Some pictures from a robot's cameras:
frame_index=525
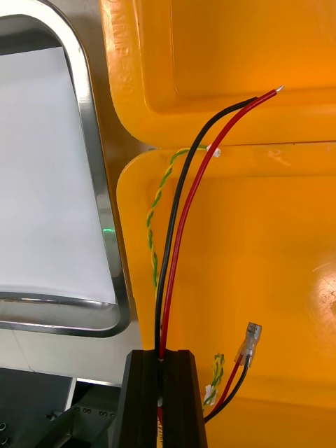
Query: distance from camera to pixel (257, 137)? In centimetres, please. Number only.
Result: 12.3
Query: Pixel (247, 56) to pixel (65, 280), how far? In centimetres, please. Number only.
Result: 23.9
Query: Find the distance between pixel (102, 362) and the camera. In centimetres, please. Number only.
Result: 32.5
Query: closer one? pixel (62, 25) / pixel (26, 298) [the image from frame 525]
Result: pixel (62, 25)
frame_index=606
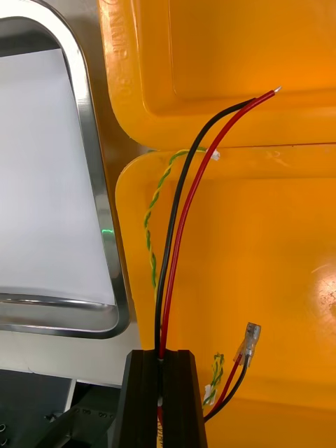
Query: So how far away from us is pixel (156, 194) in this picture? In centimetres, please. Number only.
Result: 14.1
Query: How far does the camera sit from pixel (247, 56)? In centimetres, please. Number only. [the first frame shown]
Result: 16.5
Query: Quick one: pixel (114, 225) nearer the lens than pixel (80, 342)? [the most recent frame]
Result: Yes
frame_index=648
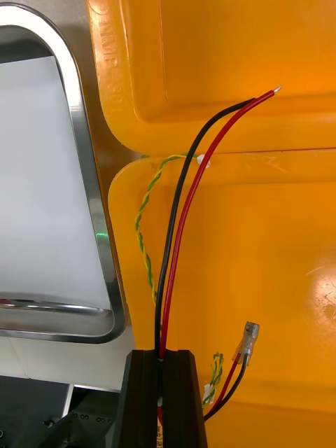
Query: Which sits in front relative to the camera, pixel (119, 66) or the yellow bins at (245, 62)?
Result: pixel (119, 66)
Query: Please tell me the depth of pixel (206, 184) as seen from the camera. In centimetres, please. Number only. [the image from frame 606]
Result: 20.3
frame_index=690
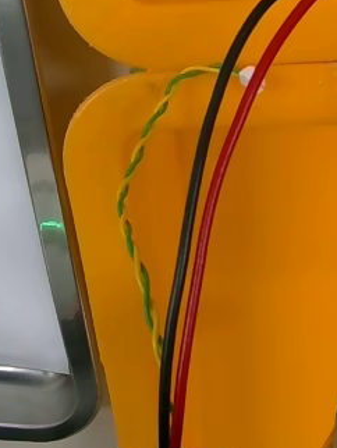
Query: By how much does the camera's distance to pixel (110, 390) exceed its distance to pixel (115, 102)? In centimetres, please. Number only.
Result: 4.9
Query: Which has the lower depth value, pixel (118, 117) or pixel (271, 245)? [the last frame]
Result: pixel (118, 117)
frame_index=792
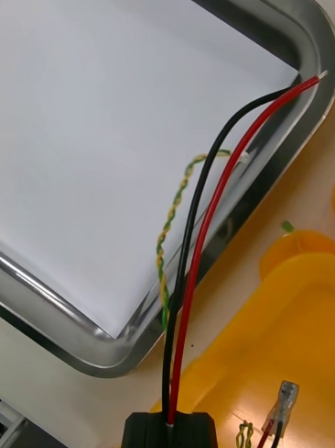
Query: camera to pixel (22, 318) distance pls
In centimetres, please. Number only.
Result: 25.2
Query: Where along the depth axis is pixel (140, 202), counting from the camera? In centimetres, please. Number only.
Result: 23.9
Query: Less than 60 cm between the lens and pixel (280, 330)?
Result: Yes
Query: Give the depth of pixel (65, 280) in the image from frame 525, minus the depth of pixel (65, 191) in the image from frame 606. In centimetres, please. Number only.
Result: 4.6
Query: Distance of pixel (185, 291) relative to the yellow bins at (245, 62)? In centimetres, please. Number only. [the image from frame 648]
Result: 18.1
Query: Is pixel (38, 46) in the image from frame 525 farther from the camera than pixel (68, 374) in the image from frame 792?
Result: No
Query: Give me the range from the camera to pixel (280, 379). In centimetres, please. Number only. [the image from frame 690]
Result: 25.5
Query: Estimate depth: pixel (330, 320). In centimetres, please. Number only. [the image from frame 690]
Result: 23.6
